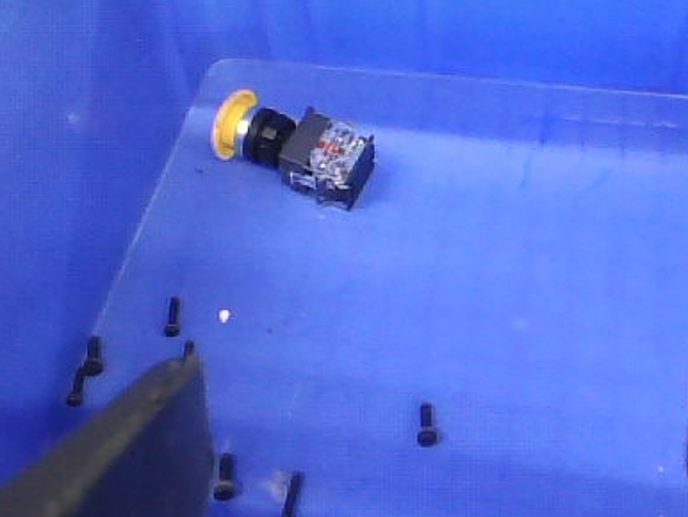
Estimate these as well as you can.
To center on the blue crate located at (672, 70), the arm must translate right.
Moving straight along its axis, the tool tip reaches the level of the blue crate located at (672, 70) after 369 millimetres.
